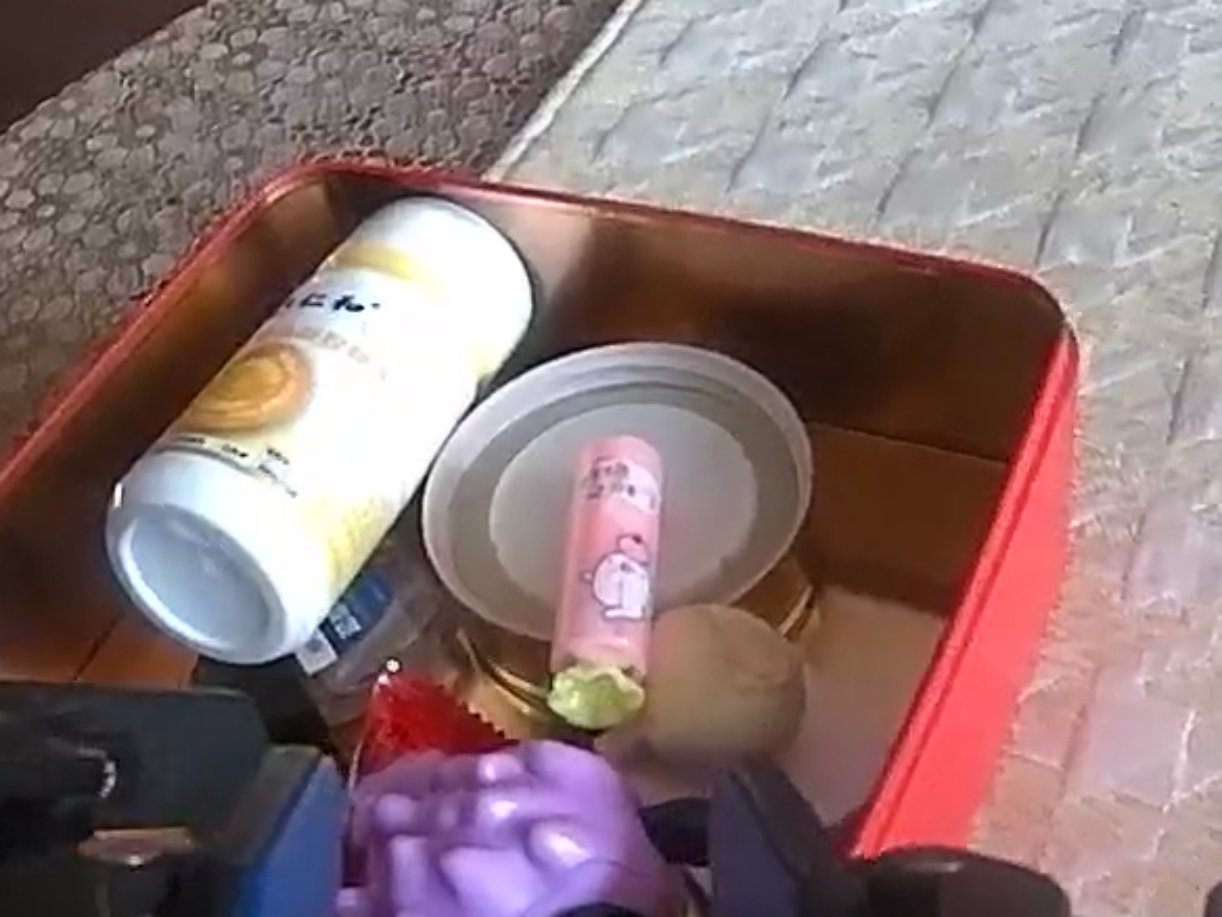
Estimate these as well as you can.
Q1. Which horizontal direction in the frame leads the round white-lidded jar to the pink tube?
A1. right

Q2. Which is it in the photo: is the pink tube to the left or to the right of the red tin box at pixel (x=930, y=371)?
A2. left

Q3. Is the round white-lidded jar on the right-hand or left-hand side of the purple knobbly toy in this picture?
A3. left

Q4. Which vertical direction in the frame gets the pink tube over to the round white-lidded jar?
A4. up

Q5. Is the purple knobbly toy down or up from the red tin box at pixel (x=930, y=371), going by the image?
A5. down

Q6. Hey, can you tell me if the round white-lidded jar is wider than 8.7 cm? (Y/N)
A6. N

